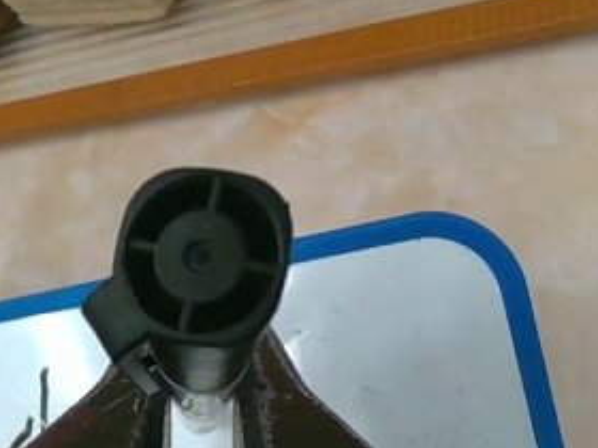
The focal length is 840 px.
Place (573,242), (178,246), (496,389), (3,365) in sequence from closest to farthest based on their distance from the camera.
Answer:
(178,246)
(496,389)
(3,365)
(573,242)

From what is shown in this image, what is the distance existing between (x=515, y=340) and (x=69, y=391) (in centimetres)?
11.6

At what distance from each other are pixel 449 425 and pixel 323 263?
0.048m

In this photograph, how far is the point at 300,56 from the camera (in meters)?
0.384

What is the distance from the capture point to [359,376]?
0.665ft

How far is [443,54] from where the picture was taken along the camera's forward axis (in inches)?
14.53

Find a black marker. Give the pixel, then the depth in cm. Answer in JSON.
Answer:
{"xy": [206, 259], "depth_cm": 7.3}

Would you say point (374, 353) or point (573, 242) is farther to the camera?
point (573, 242)

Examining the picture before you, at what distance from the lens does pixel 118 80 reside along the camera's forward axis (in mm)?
427

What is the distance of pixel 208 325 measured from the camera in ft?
0.247

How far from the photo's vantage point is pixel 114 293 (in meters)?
0.075

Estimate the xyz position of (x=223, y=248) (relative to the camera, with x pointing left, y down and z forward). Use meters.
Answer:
(0.007, 0.002, 0.073)

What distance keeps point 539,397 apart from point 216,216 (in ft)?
0.465

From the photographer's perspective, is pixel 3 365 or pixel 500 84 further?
pixel 500 84

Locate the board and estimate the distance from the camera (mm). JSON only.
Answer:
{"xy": [404, 342], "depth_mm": 199}

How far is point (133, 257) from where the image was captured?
0.240 feet

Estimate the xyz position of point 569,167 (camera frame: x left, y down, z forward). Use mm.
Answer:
(-105, -22, 338)

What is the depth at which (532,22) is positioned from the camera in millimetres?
349

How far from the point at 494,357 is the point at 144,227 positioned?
138 millimetres
